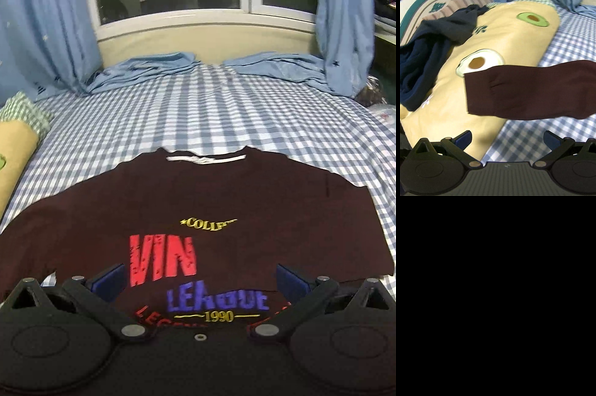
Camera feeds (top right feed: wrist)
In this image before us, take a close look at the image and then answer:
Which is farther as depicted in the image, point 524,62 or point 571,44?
point 571,44

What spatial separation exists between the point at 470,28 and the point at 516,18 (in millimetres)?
207

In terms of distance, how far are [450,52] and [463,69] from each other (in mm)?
175

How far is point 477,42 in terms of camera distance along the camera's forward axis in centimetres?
34.9

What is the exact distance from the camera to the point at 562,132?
23.7 centimetres

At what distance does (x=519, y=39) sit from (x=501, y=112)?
22.6 centimetres

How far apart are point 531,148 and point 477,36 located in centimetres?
42.7

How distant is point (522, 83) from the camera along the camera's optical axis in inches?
11.16

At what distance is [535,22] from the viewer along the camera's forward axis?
346 mm

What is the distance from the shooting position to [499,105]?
0.847ft

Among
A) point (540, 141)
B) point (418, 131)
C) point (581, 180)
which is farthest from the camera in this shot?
point (418, 131)

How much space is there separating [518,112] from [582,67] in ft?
0.84

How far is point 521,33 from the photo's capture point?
31.4 cm

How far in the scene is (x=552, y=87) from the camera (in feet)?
0.94

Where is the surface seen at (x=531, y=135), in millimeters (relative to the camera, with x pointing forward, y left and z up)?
(264, -82, -94)

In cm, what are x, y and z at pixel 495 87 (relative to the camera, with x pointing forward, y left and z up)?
(26.1, 0.7, 2.5)

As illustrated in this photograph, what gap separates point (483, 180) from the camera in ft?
0.15

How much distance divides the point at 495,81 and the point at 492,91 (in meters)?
0.03

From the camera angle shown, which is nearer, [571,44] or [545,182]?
[545,182]

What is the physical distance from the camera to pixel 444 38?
37.4cm

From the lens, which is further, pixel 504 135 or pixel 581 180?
pixel 504 135

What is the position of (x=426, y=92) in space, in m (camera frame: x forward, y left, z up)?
(0.332, 0.247, 0.023)

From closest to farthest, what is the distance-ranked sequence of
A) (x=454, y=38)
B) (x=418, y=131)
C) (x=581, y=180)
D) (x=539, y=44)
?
(x=581, y=180) → (x=418, y=131) → (x=539, y=44) → (x=454, y=38)
